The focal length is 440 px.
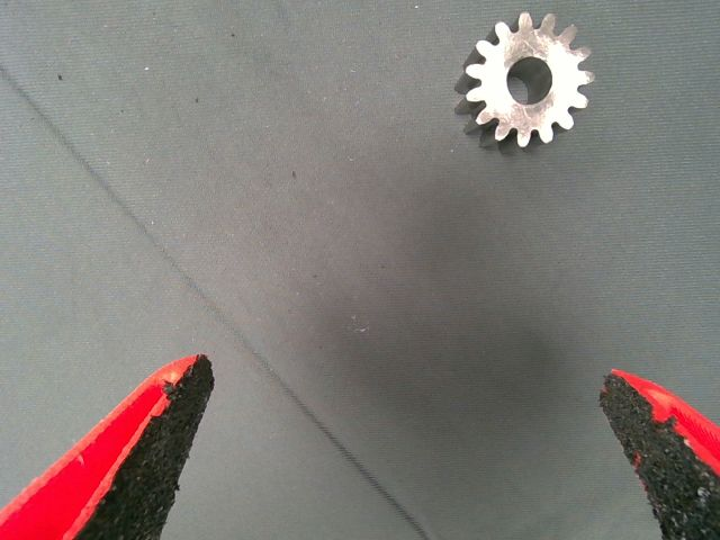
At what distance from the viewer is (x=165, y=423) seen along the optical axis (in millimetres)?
77

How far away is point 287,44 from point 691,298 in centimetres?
19.2

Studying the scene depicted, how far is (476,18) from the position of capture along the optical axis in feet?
0.53

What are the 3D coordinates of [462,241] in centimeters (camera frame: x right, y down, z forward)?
(3.9, -1.3, 17.8)

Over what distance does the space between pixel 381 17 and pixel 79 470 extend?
0.547ft

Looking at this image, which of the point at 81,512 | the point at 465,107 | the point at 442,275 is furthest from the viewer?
the point at 442,275

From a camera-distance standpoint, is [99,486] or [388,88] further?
[388,88]

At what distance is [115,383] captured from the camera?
0.19 m

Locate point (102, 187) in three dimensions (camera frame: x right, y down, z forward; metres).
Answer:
(-0.108, -0.036, 0.177)

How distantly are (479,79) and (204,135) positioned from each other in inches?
4.18

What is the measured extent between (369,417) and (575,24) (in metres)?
0.18

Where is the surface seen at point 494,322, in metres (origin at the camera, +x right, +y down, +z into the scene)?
(0.053, 0.020, 0.184)

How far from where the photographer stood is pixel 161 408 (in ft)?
0.25

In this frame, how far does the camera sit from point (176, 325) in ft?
0.62

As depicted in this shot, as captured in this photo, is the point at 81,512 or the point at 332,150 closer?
the point at 81,512

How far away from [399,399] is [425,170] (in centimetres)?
9.8

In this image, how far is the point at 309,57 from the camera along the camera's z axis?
0.17 meters

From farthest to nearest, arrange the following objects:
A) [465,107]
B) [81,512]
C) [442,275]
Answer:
1. [442,275]
2. [465,107]
3. [81,512]

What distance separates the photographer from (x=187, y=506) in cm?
20.4

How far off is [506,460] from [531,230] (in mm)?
103

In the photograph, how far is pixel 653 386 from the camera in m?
0.09

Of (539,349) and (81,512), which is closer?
(81,512)

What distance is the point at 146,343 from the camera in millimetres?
190
